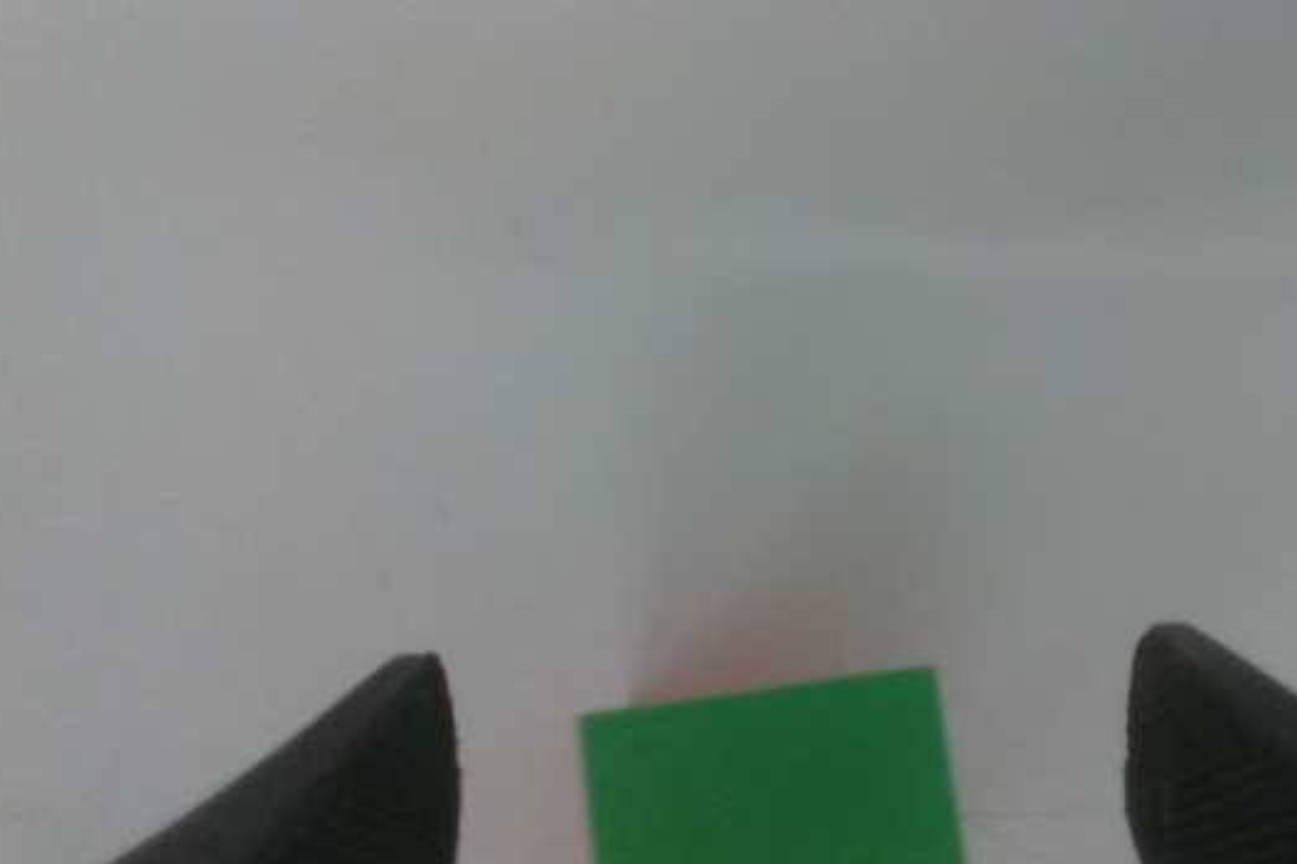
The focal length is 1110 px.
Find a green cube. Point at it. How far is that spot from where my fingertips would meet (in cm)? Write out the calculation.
Where the fingertips would meet: pixel (817, 716), depth ≈ 11.9 cm
Green cube: pixel (766, 786), depth ≈ 14.3 cm
Ahead = object depth − fingertip depth = 14.3 − 11.9 = 2.4 cm
Right of the fingertips ≈ -0.6 cm
Down from the fingertips ≈ 1.5 cm
Straight-line distance = √(ahead² + right² + down²) = √(2.4² + (-0.6)² + 1.5²) = 2.9 cm
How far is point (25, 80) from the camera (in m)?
0.252
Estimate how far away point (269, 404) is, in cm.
24.3
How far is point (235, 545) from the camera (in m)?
0.237
